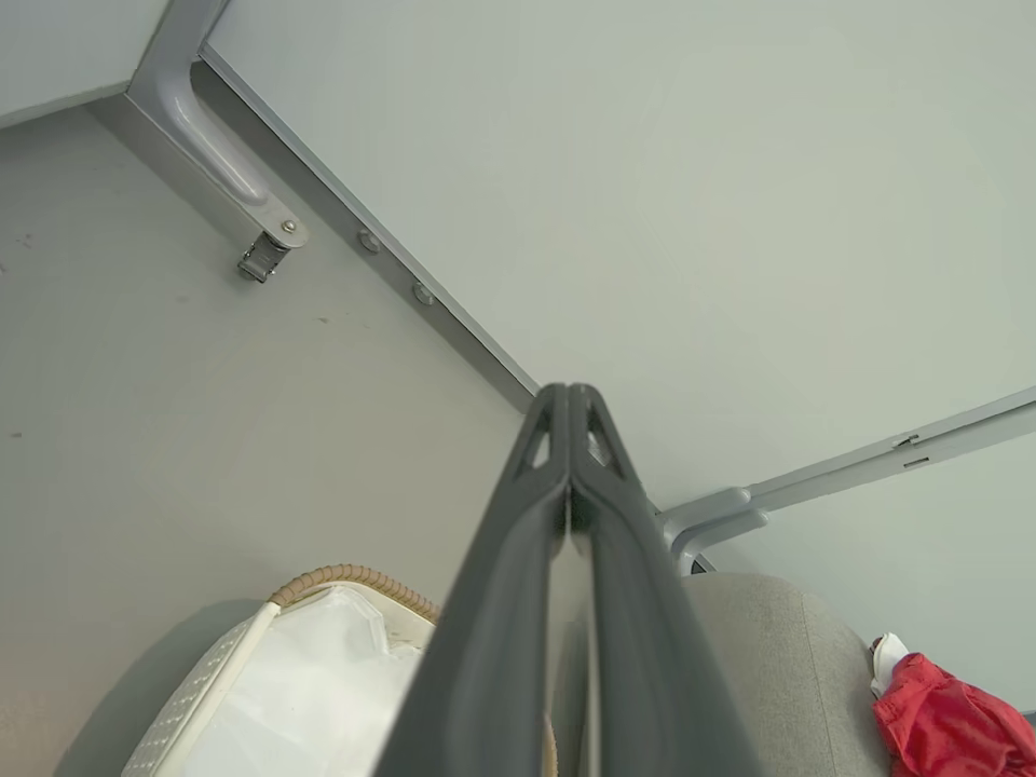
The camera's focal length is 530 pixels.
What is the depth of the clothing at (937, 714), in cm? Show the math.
Physical span ≈ 13.7 cm
Edge pixels: (875, 714), (1020, 714)
Span in pixels = 1020 - 875 = 145 px
Depth = focal length · physical span / span in pixels = 530 · 13.7 / 145 = 50.1 cm
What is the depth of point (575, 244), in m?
0.674
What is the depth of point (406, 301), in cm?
81.0
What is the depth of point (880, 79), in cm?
50.5
